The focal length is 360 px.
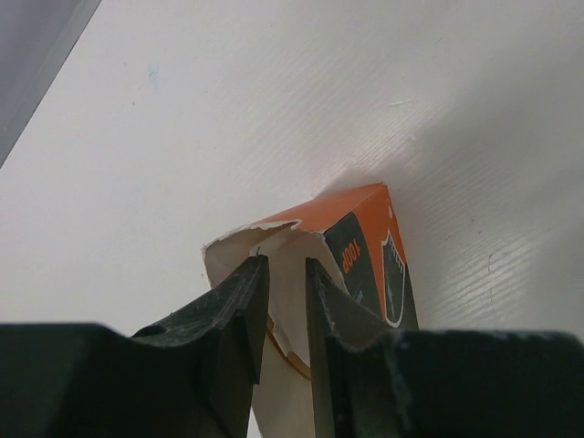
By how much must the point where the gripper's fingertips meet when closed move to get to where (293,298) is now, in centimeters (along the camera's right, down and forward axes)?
(0.3, 1.7, 0.7)

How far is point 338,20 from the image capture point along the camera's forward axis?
0.758 feet

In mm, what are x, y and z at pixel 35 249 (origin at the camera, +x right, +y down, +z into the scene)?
(-282, 29, 381)

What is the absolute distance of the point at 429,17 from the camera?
213mm

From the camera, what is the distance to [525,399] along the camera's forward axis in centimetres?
3.0

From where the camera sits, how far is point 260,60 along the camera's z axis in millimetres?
254

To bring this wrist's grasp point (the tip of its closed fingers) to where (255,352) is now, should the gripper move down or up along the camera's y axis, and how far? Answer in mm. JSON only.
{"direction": "down", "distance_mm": 27}

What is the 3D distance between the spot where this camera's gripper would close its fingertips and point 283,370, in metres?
0.057

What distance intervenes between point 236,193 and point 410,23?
0.547 ft

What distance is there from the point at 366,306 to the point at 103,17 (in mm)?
316

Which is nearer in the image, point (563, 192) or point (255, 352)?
point (255, 352)

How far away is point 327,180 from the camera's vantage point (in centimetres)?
25.5

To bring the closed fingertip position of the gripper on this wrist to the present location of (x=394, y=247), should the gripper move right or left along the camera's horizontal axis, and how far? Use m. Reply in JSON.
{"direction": "right", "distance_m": 0.066}

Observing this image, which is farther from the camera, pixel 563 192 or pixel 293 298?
pixel 563 192

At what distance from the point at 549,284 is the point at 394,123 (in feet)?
0.456

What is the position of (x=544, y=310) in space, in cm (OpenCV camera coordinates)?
(15.7, 5.6, 22.3)

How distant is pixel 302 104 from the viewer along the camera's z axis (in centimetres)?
25.0

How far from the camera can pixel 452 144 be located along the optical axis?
0.222 m

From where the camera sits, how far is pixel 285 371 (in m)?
0.169

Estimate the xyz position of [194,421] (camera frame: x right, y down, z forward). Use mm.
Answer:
(-17, 34, 61)

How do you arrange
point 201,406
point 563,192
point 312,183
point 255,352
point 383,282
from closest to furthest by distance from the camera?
point 201,406, point 255,352, point 383,282, point 563,192, point 312,183

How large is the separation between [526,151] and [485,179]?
2.6 cm

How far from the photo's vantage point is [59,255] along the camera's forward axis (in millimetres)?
370

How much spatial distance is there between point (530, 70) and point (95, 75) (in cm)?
32.9

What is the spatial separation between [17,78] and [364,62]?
334mm

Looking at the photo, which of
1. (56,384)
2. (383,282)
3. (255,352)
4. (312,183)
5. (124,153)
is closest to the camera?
(56,384)

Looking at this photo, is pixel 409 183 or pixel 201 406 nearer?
pixel 201 406
